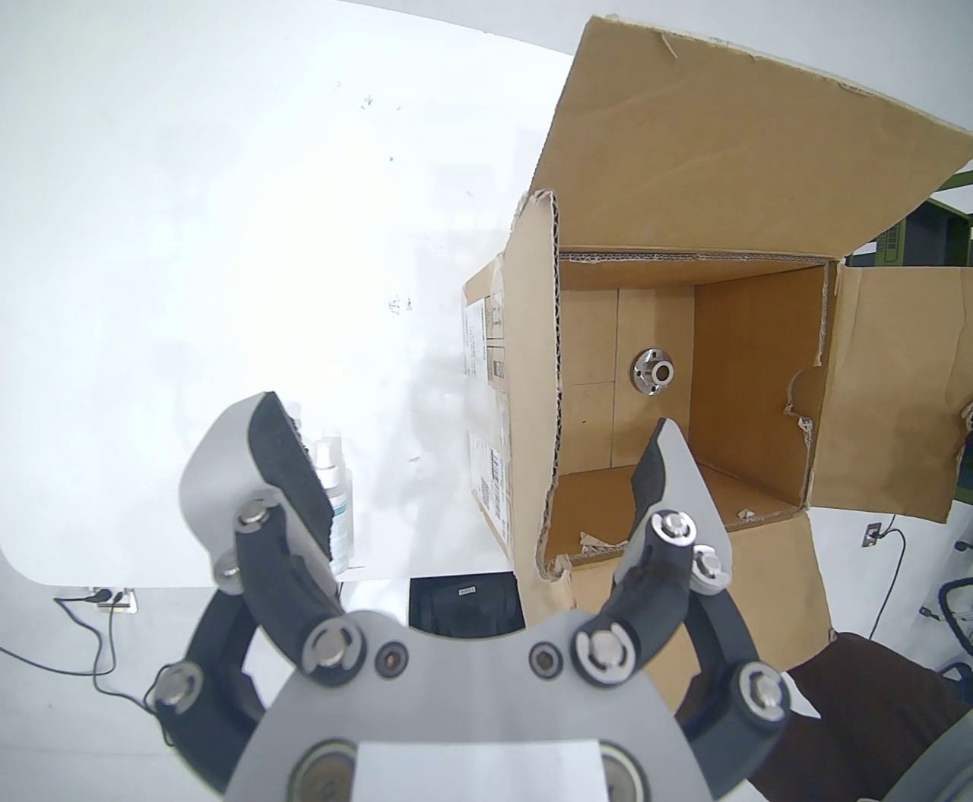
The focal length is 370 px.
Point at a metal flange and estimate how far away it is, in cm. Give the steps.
Pixel: (652, 372)
Edges: (634, 387), (668, 357)
Apparent size = √((668 − 634)² + (387 − 357)²) = 45 px
Actual size ≈ 5.4 cm
Distance = focal length × actual size ÷ apparent size = 370 × 5.4 ÷ 45 = 44.4 cm
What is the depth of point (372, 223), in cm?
35.6
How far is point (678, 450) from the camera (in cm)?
10.8
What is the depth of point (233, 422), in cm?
9.7
